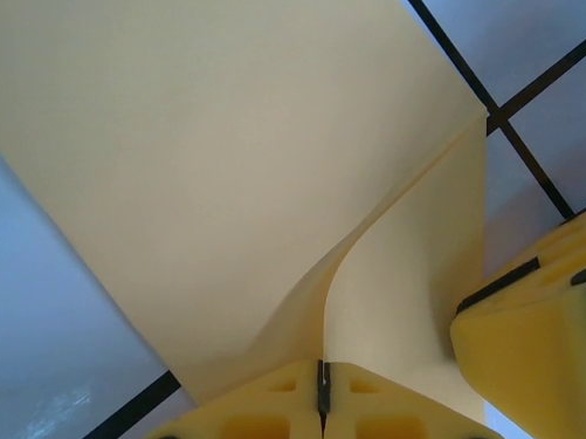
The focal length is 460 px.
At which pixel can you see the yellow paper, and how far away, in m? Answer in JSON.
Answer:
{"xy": [215, 145], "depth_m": 0.101}

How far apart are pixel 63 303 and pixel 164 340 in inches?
0.77

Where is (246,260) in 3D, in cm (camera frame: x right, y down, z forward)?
(-1.0, 0.9, 9.8)

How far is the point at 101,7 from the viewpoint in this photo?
101 mm

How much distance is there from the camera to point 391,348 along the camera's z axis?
0.10 meters

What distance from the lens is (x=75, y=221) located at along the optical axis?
0.300 ft

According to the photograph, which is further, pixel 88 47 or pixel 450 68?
pixel 450 68

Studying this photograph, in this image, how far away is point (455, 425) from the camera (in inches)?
2.59

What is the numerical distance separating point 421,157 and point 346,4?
0.04 meters

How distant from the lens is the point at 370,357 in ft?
0.33

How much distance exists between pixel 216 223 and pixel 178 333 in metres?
0.02

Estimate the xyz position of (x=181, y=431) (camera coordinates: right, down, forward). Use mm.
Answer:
(-16, 30, 67)

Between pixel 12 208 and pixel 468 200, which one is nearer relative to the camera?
pixel 12 208

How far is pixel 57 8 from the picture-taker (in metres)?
0.10

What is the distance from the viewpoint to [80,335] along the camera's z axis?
0.290ft

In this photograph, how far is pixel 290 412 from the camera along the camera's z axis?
7.2cm
